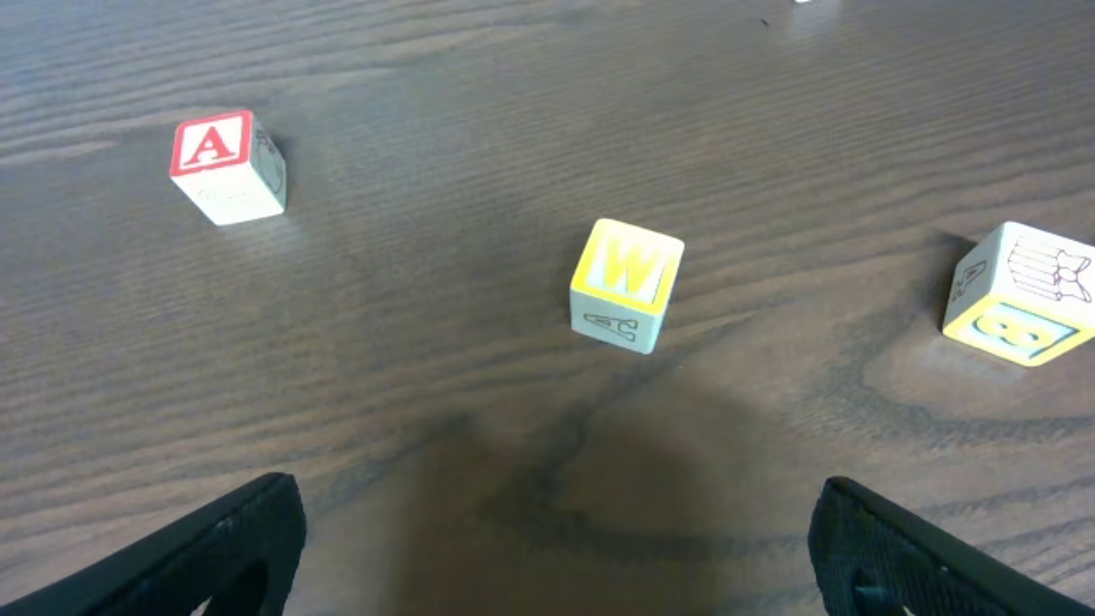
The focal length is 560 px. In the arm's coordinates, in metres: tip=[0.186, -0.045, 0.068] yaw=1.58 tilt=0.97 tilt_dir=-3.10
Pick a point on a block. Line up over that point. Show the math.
Block: pixel (625, 276)
Where the gripper would land: (561, 553)
Gap right in the image ~ 0.021 m
Gap up in the image ~ 0.077 m
Image right, in the arm's axes = (cos(yaw), sin(yaw)) = (cos(1.58), sin(1.58)) = (-0.009, 1.000)
Image up, in the arm's axes = (-sin(yaw), cos(yaw)) = (-1.000, -0.009)
Move = gap right * image right + gap up * image up = 0.021 * (-0.009, 1.000) + 0.077 * (-1.000, -0.009) = (-0.077, 0.020) m
Target = tip + move = (0.186, -0.045) + (-0.077, 0.020) = (0.109, -0.025) m
Distance to move = sqrt((-0.077)**2 + 0.020**2) = 0.080 m
Lined up already (within 0.02 m)? 0.080 >= 0.02, so no
